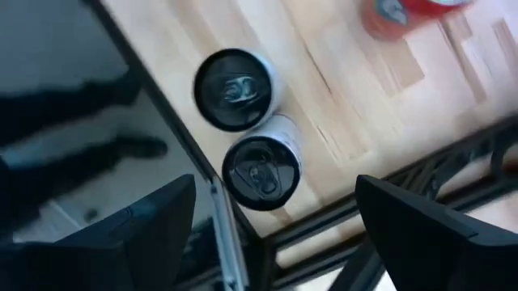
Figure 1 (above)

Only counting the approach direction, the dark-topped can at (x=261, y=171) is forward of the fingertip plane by 64 millimetres.
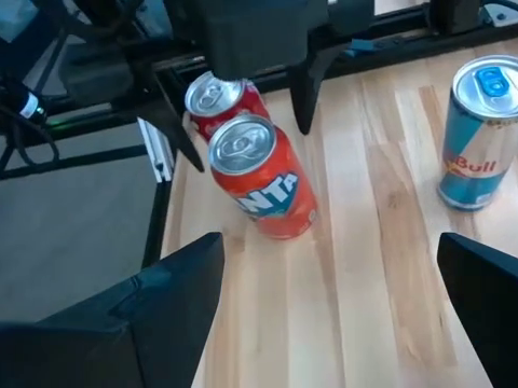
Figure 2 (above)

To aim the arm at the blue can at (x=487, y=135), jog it 103 millimetres right and 11 millimetres up.
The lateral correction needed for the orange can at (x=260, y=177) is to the left.
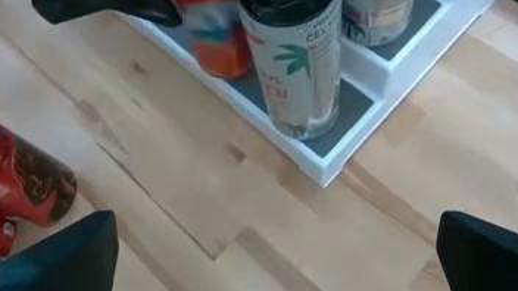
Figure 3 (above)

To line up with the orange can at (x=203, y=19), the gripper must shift left.
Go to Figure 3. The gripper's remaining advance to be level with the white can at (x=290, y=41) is 168 millimetres.
